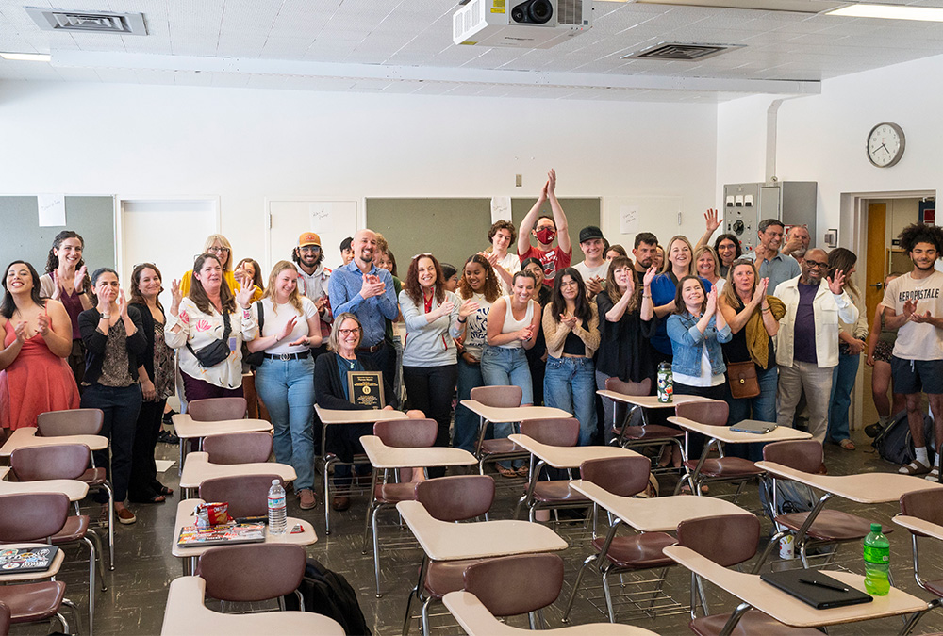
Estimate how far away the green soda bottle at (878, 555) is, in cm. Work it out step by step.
Endpoints: (876, 523), (877, 595)
True span ≈ 24.8 cm
Apparent span = sqrt((877 - 876)^2 + (595 - 523)^2) = 72 px
Focal length ≈ 830 px
Depth = focal length * true span / apparent span = 830 * 24.8 / 72 = 285.9 cm
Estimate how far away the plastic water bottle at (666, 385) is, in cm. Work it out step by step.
Endpoints: (665, 362), (665, 403)
True span ≈ 28.4 cm
Apparent span = 403 - 362 = 41 px
Depth = focal length * true span / apparent span = 830 * 28.4 / 41 = 574.9 cm
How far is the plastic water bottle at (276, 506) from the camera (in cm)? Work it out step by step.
Endpoints: (276, 479), (277, 534)
True span ≈ 21.4 cm
Apparent span = sqrt((277 - 276)^2 + (534 - 479)^2) = 55 px
Depth = focal length * true span / apparent span = 830 * 21.4 / 55 = 322.9 cm
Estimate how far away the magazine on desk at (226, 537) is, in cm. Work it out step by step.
Endpoints: (178, 537), (265, 531)
True span ≈ 32.9 cm
Apparent span = sqrt((265 - 178)^2 + (537 - 531)^2) = 87 px
Depth = focal length * true span / apparent span = 830 * 32.9 / 87 = 313.9 cm
